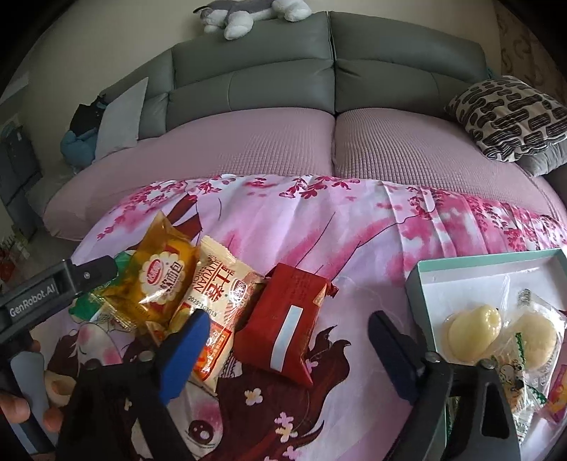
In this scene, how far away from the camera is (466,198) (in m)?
0.227

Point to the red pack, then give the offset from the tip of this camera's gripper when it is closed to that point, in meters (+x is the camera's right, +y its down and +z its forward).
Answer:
(283, 324), offset (-0.004, 0.010, 0.002)

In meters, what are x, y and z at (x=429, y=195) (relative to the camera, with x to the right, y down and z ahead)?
(0.191, -0.073, 0.242)

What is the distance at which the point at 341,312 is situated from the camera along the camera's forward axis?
6.12 inches

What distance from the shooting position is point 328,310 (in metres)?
0.159

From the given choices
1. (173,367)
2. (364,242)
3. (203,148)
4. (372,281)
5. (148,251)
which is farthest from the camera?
(203,148)

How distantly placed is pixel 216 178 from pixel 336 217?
0.646ft

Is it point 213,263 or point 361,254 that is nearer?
point 213,263

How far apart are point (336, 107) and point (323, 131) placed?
0.988 feet

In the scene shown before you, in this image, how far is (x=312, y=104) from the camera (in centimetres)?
68.8

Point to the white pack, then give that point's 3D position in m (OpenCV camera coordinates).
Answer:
[216,305], at (-0.047, 0.036, 0.135)

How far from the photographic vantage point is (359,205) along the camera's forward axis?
0.232 metres

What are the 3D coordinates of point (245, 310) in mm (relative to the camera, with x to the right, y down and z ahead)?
(-29, 42, 147)

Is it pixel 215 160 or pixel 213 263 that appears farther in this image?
pixel 215 160

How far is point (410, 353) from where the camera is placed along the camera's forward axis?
67 millimetres

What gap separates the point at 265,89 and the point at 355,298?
834 mm

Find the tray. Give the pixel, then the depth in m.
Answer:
(421, 294), 0.124 m

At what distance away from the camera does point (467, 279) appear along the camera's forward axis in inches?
5.83

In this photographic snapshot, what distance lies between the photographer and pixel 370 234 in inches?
7.92

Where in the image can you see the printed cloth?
[354, 241]

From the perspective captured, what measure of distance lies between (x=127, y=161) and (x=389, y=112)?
89.6 cm
